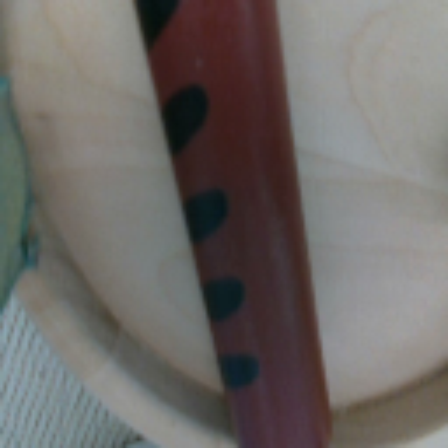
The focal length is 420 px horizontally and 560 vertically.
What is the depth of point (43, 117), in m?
0.07
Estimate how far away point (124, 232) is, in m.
0.08
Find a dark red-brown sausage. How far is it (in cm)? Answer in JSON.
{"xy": [218, 64], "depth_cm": 5.2}
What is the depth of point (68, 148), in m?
0.07
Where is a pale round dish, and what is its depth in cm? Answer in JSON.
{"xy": [113, 288], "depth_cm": 8.2}
